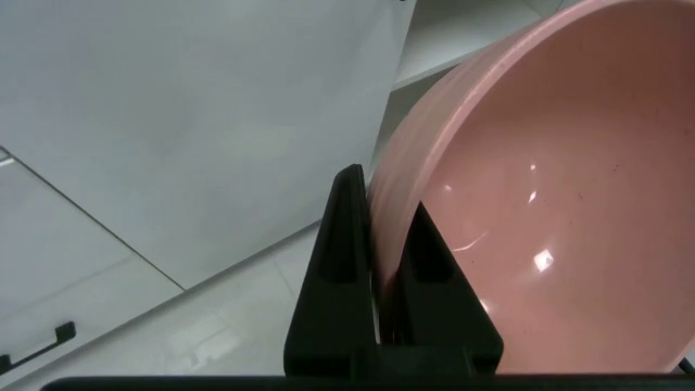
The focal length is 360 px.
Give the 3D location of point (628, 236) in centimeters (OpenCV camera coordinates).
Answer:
(12.6, 1.6, 16.0)

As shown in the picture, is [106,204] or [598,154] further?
[106,204]

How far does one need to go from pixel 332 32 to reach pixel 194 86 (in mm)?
141

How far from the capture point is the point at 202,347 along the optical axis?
685 millimetres

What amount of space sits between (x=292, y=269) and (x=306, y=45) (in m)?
0.537

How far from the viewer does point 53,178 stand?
28.2 centimetres

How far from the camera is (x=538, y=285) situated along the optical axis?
169 mm

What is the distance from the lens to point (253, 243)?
0.582m

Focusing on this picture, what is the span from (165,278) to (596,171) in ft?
1.699

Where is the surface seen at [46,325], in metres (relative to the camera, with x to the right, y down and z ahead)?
(-0.364, 0.150, 0.422)

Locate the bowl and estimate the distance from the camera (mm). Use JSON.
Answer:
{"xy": [544, 217], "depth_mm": 166}

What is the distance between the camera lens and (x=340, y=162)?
55.6 centimetres

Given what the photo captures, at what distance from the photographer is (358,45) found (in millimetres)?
382

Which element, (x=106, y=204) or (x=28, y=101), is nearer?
(x=28, y=101)

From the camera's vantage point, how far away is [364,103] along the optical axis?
0.476 meters

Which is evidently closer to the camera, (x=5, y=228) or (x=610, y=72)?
(x=610, y=72)

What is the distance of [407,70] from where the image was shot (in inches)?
21.64

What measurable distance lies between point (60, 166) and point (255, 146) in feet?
0.583
